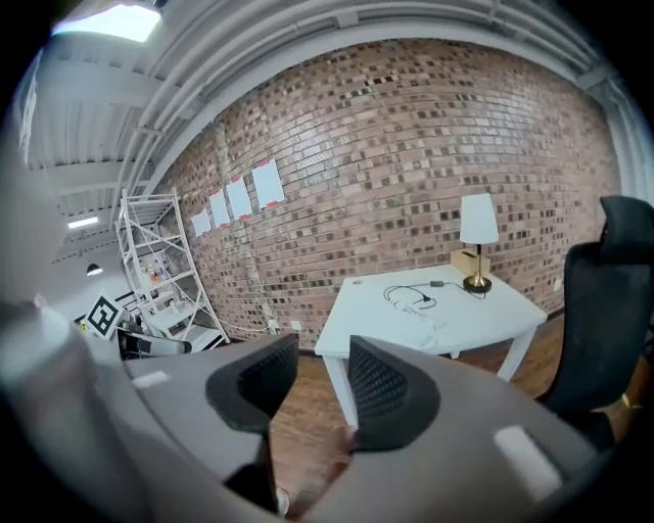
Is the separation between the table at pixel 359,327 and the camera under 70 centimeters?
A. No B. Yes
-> B
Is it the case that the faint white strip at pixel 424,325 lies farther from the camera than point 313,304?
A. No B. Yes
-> A
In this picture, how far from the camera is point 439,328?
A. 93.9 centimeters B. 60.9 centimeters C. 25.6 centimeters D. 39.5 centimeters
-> D
